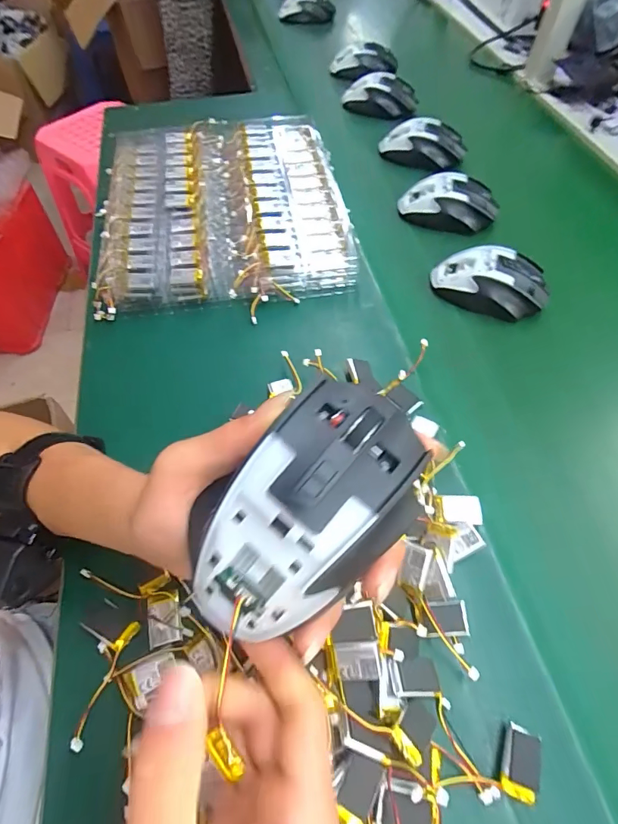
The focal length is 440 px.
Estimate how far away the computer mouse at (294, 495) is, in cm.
18.1
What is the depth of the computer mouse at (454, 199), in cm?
52.8
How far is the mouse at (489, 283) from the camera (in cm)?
45.4
